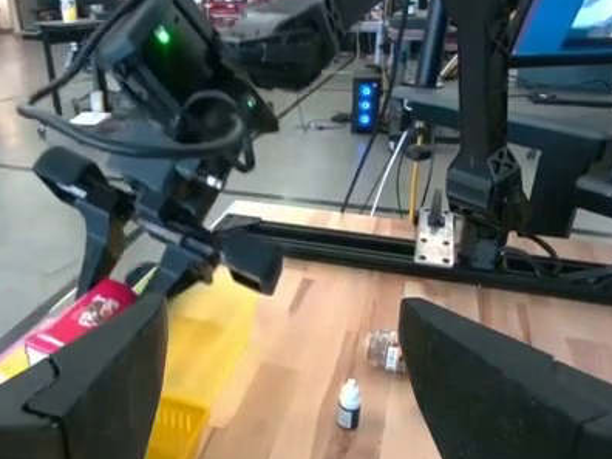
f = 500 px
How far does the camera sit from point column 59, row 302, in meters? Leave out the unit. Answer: 2.024
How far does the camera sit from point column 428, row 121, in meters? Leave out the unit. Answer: 1.081
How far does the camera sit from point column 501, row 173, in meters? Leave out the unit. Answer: 0.619
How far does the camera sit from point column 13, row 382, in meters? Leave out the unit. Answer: 0.062
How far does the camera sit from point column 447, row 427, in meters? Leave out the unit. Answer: 0.091
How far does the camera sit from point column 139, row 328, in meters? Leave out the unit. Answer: 0.083
